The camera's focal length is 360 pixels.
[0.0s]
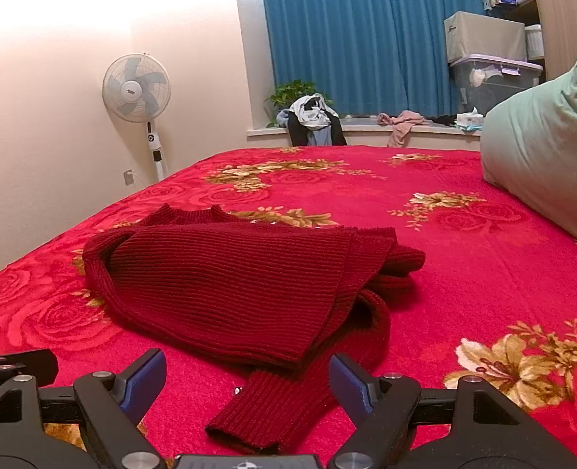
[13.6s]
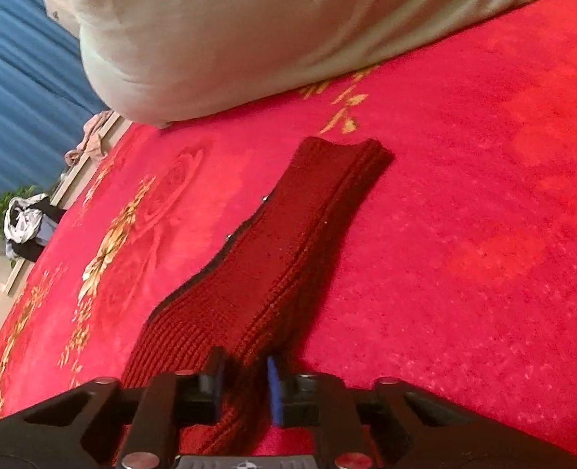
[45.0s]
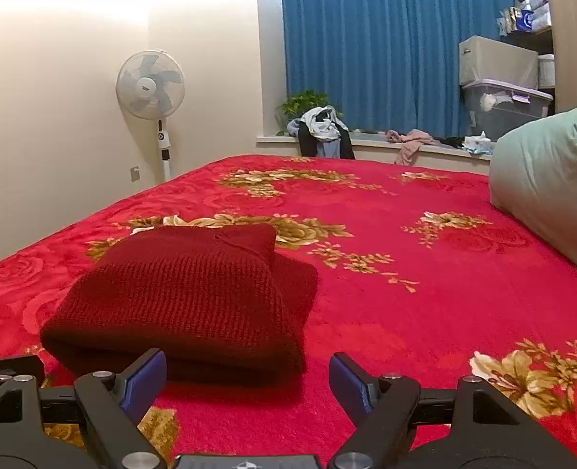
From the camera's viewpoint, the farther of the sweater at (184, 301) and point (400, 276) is point (400, 276).
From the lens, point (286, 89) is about two hundred sixty-seven centimetres away.
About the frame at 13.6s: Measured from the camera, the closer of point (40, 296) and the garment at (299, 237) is the garment at (299, 237).
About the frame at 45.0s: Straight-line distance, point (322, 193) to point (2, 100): one hundred forty-four centimetres.
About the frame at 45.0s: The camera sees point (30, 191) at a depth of one hundred forty centimetres.
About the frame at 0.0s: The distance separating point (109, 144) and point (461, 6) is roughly two hundred sixty-seven centimetres.
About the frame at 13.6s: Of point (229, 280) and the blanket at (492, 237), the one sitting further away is point (229, 280).
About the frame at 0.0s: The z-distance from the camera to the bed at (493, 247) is fifty-seven centimetres.
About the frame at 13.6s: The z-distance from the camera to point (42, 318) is fifty-nine centimetres.
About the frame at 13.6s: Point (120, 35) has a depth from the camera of thirty-one centimetres.
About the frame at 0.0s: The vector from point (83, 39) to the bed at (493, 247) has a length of two hundred twenty-two centimetres.
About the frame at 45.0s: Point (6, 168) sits one hundred twenty-five centimetres from the camera.
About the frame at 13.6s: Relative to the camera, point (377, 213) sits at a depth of nineteen centimetres.
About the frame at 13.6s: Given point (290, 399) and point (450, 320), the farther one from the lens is point (450, 320).
